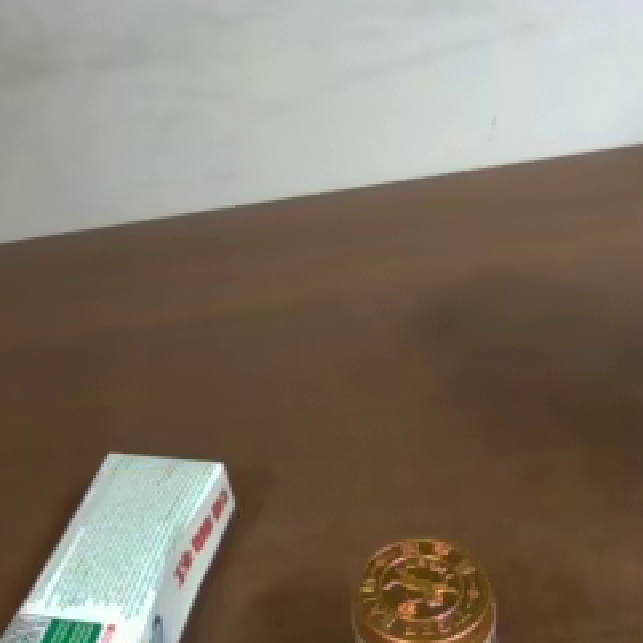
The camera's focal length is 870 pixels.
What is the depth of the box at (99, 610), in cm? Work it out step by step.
True size: about 5.4 cm
Opposite edges: (34, 584), (181, 642)
Size in the image = sqrt((181 - 34)^2 + (642 - 584)^2) = 158 px
Depth = focal length * true size / size in the image = 870 * 5.4 / 158 = 29.7 cm
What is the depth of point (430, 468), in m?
0.357
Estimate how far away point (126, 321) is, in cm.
51.2
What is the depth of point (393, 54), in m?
0.578
